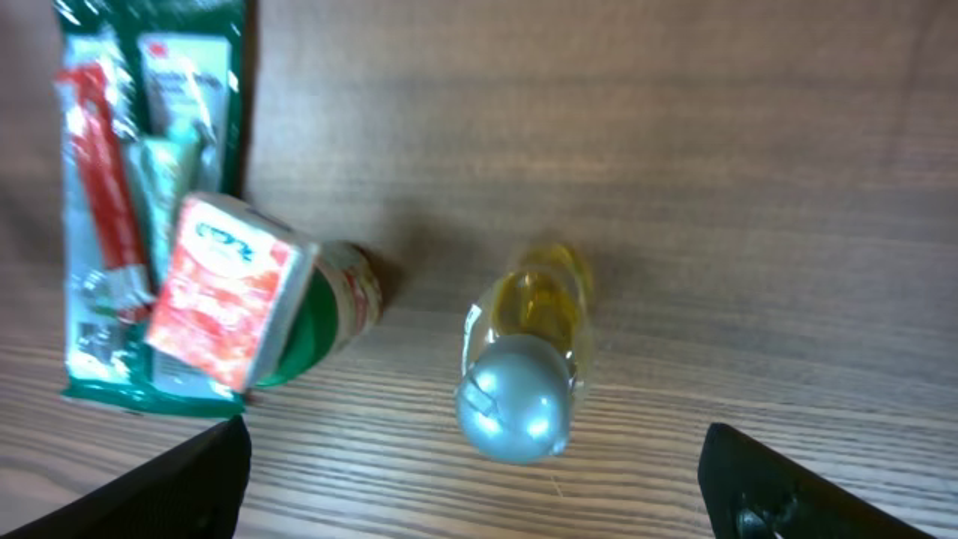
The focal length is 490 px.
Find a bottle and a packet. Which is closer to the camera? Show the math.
Bottle: at (527, 349), depth ≈ 13.4 cm
Packet: at (241, 268), depth ≈ 20.1 cm
Comparison: 13.4 < 20.1
Answer: bottle
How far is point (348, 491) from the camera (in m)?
0.339
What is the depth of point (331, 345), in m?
0.248
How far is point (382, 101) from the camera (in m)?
0.290
